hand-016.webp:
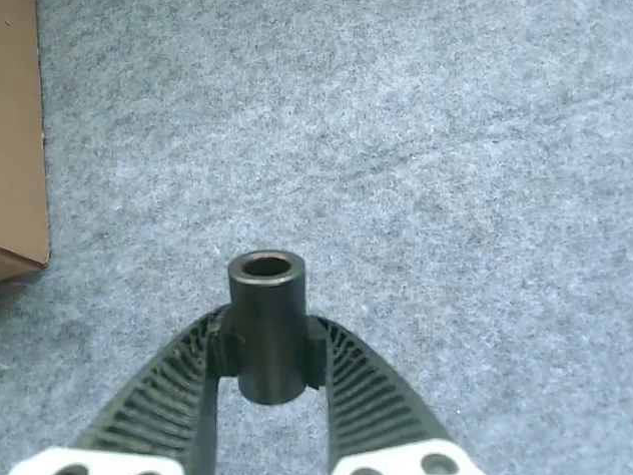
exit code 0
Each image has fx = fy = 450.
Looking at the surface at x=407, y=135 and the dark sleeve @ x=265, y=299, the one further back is the surface at x=407, y=135.
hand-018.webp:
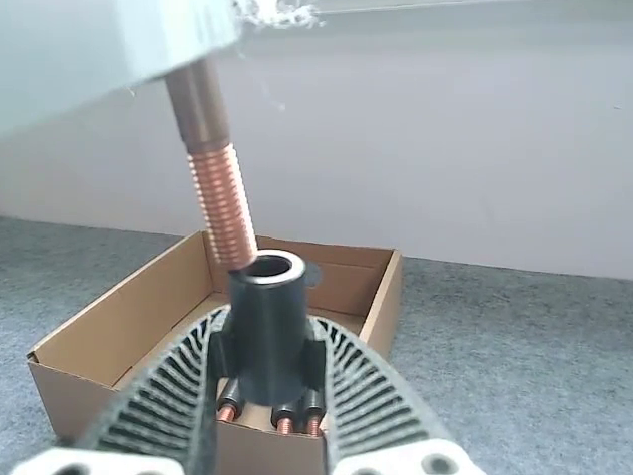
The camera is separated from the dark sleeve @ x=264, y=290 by 10.1 centimeters.
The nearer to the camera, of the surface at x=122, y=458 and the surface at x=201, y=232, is the surface at x=122, y=458.
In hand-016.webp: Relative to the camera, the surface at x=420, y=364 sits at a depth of 16.2 centimeters.
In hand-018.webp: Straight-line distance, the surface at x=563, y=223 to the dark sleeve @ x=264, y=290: 38.9 centimeters.
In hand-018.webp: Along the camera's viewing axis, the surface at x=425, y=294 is 41.4 centimeters out.
